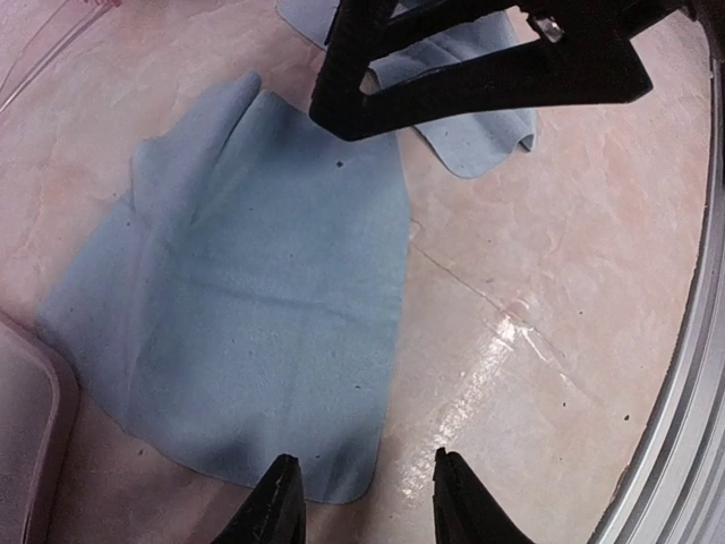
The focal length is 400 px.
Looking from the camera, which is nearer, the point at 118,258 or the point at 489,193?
the point at 118,258

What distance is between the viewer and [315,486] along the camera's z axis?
0.374 feet

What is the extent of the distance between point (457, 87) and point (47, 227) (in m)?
0.152

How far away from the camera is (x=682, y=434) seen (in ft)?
0.444

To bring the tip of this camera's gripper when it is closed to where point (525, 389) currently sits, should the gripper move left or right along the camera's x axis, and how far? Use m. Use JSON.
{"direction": "right", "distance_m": 0.057}

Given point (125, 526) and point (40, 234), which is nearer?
point (125, 526)

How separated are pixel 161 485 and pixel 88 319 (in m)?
0.062

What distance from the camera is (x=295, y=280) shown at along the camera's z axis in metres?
0.130

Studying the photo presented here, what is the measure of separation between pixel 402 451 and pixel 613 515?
10.1cm

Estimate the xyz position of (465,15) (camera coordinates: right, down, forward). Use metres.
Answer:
(0.029, -0.075, 0.097)

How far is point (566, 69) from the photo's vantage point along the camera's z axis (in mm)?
68

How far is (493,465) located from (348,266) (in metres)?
0.086

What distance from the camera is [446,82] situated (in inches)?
3.53

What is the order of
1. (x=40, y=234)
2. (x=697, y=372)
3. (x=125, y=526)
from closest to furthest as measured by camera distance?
(x=125, y=526)
(x=40, y=234)
(x=697, y=372)

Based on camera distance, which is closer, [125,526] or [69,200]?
[125,526]

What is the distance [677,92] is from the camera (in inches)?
7.93

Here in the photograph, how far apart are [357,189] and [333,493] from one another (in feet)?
0.341

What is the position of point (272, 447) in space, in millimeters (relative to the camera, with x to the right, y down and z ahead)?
(-29, 55, 116)

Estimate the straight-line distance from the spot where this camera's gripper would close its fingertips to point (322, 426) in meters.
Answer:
0.029

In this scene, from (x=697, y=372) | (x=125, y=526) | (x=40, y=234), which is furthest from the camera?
(x=697, y=372)

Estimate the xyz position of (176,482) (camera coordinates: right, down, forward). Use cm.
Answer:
(-6.0, 6.8, 10.8)

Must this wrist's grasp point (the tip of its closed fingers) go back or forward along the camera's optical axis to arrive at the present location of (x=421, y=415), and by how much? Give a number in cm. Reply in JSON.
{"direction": "forward", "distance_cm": 3.0}

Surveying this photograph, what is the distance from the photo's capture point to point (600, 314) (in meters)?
0.144

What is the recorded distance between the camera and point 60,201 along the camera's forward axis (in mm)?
125

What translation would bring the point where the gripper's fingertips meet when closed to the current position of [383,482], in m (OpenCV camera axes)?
(0.005, 0.017, 0.023)

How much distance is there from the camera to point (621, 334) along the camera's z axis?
0.470 feet

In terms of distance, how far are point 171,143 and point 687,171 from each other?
0.270 meters
